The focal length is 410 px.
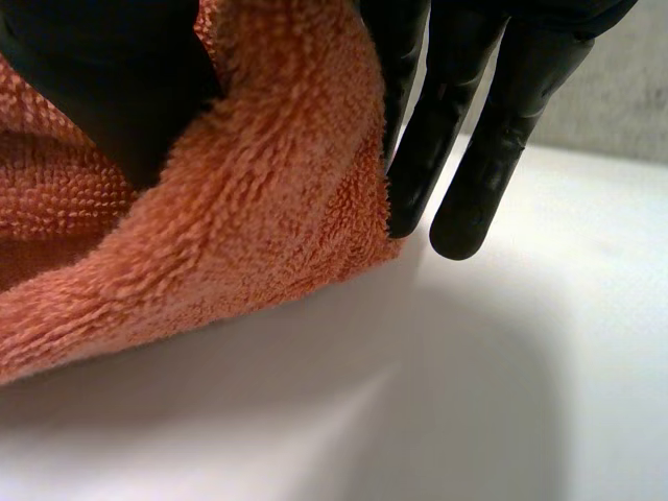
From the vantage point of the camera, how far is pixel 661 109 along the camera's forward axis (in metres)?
0.46

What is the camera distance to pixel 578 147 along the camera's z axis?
0.52 metres

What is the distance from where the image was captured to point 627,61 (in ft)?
1.53

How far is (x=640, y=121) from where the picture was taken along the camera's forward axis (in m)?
0.48

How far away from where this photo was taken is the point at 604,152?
506 millimetres

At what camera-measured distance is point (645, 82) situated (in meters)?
0.46

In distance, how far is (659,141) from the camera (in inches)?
18.62

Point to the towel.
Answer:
(262,209)
